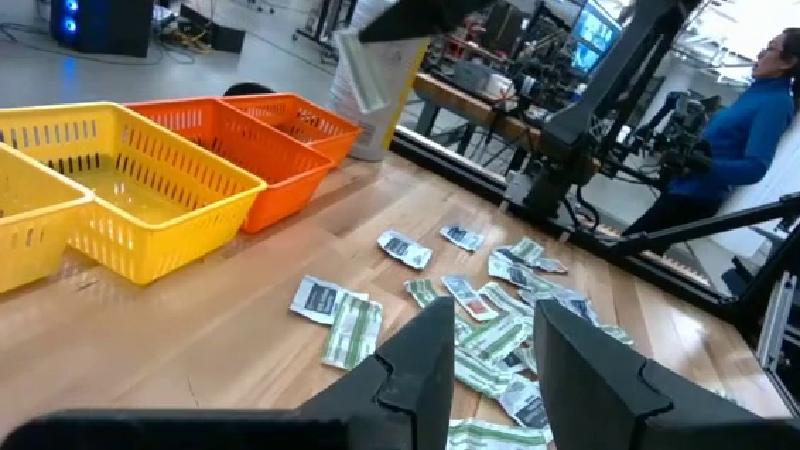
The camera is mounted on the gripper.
the yellow slotted plastic tray @ column 174, row 195 L-R distance from jaws (cm; count right as positive):
-24.5
the yellow slotted plastic tray @ column 174, row 195 depth along approach from the jaw tips (cm):
27.4
